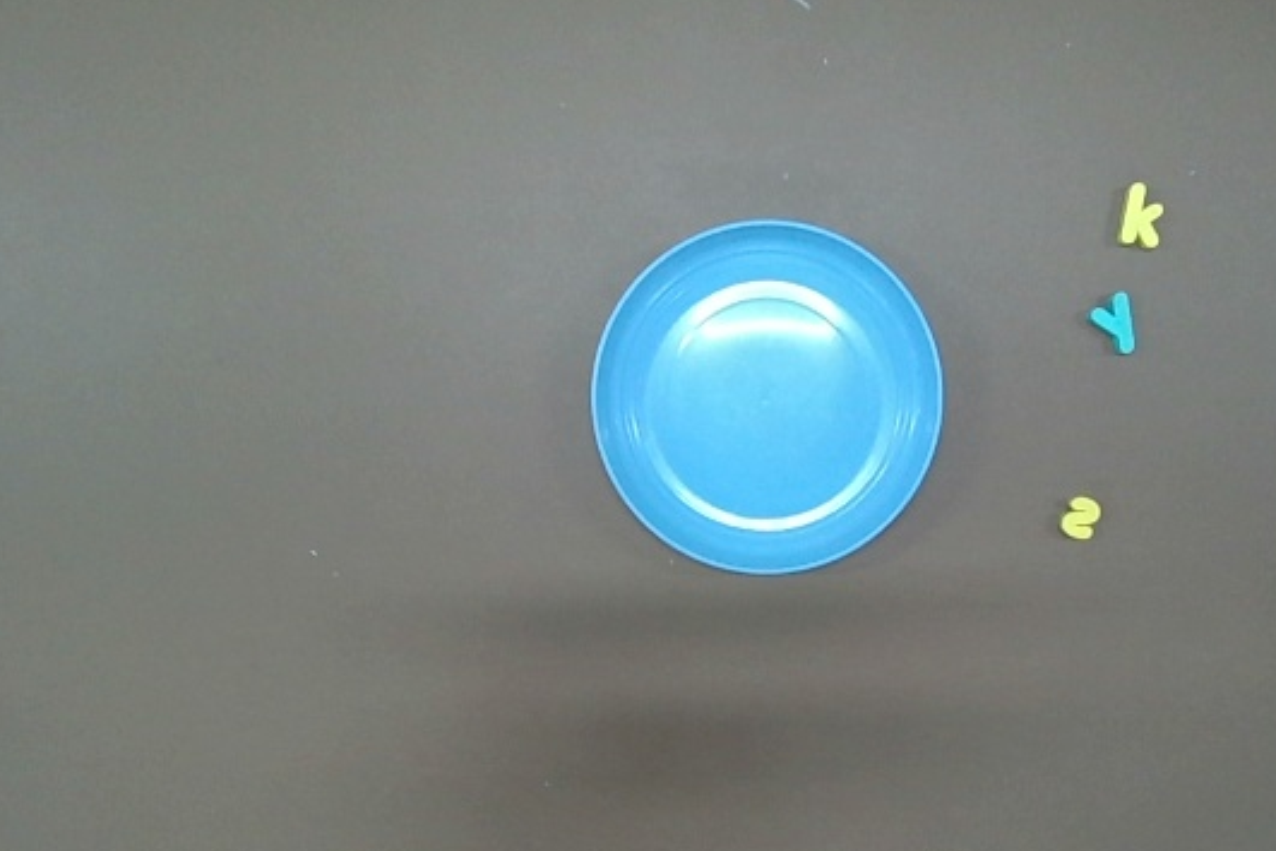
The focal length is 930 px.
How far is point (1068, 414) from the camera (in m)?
0.548
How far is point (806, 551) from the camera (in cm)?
54.4
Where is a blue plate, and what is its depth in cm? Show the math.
Location: (767, 366)
Edge pixels: (766, 222), (766, 573)
Size in pixels = 573 - 222 = 351 px
Actual size ≈ 19.8 cm
Depth = focal length · actual size / size in pixels = 930 · 19.8 / 351 = 52.5 cm
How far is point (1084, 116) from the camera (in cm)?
52.4
